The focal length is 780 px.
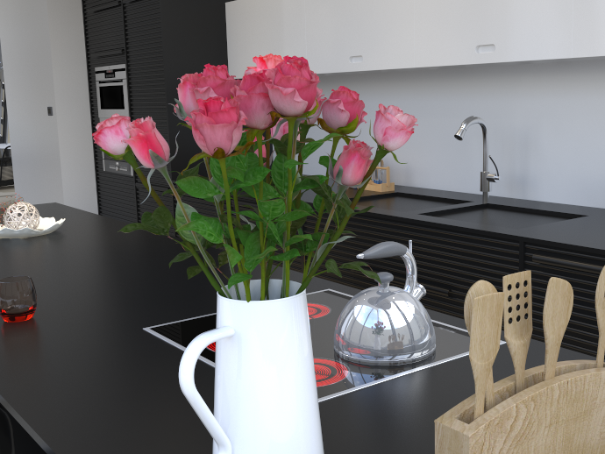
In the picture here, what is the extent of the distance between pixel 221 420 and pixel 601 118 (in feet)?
9.59

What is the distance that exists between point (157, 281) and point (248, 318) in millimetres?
1412

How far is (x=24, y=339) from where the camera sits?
1829 millimetres

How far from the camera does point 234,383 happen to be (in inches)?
39.8

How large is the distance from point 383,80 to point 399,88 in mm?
145

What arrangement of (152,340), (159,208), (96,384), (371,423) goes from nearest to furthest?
(159,208), (371,423), (96,384), (152,340)

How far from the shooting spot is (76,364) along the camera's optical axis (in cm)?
164

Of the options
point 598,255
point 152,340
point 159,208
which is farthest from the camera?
point 598,255

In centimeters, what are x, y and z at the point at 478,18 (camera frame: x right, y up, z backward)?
(80, 95, -354)

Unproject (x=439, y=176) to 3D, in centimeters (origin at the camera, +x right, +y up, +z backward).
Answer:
(77, 28, -434)

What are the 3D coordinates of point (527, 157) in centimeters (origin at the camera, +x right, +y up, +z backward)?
(112, 35, -383)

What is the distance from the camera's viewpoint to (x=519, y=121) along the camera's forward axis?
384 cm

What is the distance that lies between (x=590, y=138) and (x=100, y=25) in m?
3.92

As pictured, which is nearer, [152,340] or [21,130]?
[152,340]

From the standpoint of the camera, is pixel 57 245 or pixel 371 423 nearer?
pixel 371 423

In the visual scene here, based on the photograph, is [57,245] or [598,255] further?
[57,245]

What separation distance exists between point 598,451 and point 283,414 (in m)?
0.48

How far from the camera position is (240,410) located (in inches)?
39.8

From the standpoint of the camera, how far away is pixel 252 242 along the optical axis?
0.97m

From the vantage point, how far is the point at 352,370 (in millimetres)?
1541

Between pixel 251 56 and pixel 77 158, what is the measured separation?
1.97m

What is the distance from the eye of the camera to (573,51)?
315 centimetres

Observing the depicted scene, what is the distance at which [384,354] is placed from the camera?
1.57 m
